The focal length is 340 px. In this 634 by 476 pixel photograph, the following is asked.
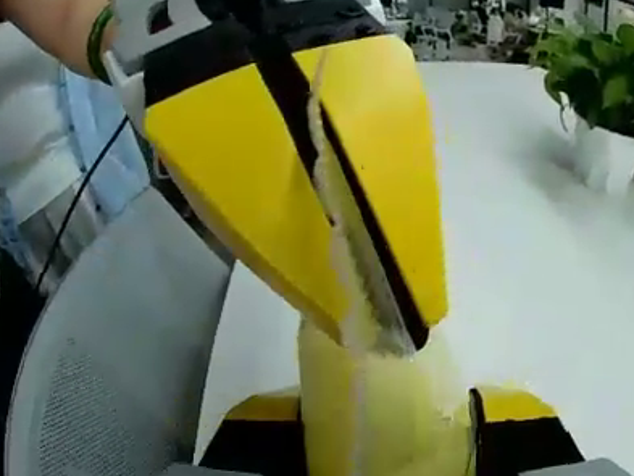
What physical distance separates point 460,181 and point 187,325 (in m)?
0.498

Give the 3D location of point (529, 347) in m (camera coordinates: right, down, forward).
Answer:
(0.221, 0.119, 0.295)

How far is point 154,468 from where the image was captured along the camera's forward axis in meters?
0.270

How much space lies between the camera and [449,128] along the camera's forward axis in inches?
30.13

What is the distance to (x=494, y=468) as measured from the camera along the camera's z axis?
5.5 centimetres

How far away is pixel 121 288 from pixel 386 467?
0.363 metres

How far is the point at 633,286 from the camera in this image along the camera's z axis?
12.00 inches

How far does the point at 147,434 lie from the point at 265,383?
0.151 metres

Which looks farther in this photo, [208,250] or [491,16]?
[491,16]

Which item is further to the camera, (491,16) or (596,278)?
(491,16)

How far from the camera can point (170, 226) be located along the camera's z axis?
41.7 centimetres

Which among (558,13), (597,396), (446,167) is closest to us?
(597,396)

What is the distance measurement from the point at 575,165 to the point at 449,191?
0.967ft

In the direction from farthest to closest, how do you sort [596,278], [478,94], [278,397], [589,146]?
[478,94], [589,146], [596,278], [278,397]

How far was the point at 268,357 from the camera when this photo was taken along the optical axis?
36.0cm

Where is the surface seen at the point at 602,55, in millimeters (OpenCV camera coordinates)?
(435, -306, 340)

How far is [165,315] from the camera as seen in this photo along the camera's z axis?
37.9 centimetres

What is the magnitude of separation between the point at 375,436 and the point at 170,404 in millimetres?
350

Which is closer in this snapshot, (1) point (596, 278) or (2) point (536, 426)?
(2) point (536, 426)

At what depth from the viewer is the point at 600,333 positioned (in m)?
0.276

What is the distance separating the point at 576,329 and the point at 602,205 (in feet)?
1.005

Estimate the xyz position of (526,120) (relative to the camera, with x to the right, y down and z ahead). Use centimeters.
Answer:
(56.3, -33.6, 76.8)

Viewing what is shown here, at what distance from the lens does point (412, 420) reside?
0.224 ft
